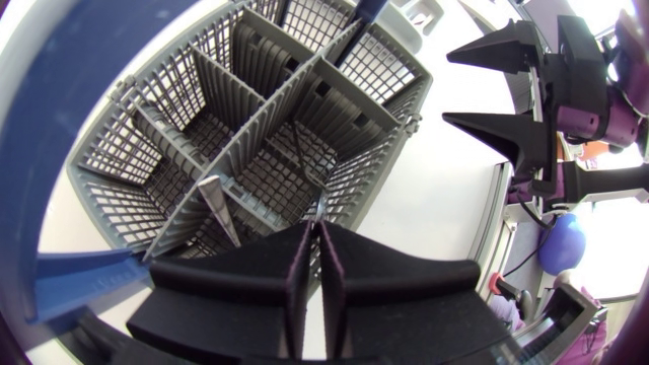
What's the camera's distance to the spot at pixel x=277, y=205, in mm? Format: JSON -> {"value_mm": 221}
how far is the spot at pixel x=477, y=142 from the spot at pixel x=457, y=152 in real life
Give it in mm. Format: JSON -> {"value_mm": 73}
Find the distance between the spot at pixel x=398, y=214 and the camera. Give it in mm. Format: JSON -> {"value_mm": 259}
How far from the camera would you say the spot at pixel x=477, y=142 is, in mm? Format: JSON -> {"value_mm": 340}
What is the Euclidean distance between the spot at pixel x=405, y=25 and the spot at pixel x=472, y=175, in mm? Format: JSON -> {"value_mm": 270}
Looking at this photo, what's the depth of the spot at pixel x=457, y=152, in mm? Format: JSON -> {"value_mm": 315}
